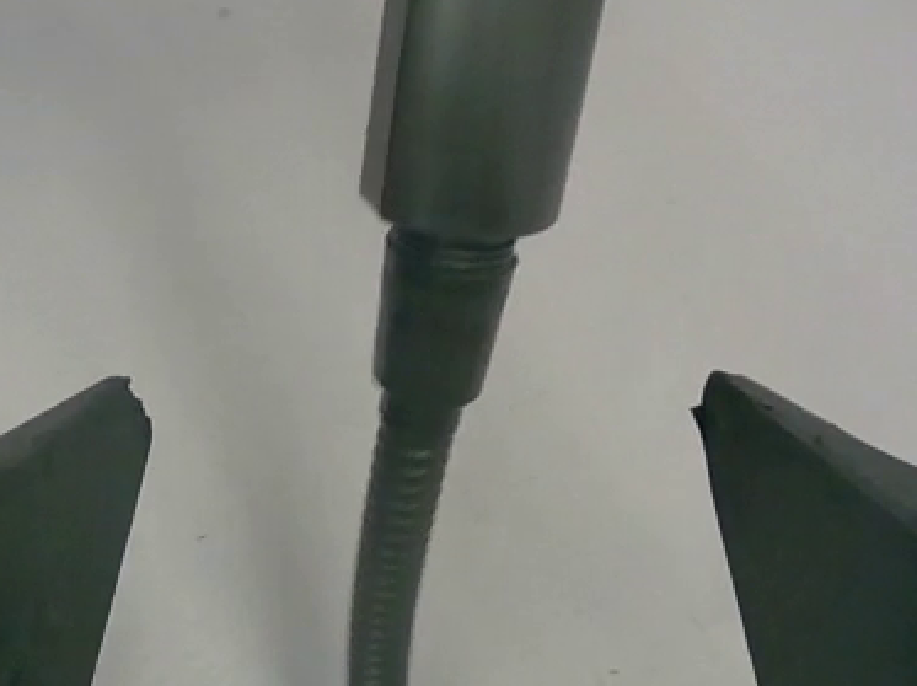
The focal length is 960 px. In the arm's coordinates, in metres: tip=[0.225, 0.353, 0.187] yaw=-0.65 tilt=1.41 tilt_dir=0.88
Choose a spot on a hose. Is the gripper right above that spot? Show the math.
Hose: pixel (443, 286)
Going straight down, the gripper lands at: (393, 447)
Offset right in the image ≈ 0.002 m
Offset up in the image ≈ 0.018 m
Image right, in the arm's axes = (cos(yaw), sin(yaw)) = (cos(-0.65), sin(-0.65)) = (0.796, -0.605)
Image up, in the arm's axes = (-sin(yaw), cos(yaw)) = (0.605, 0.796)
Move = offset right * image right + offset up * image up = 0.002 * (0.796, -0.605) + 0.018 * (0.605, 0.796) = (0.012, 0.013) m
Target = tip + move = (0.225, 0.353) + (0.012, 0.013) = (0.237, 0.366) m
Distance to move = sqrt(0.012^2 + 0.013^2) = 0.018 m
Lined up (within 0.02 m)? 0.018 < 0.02, so yes
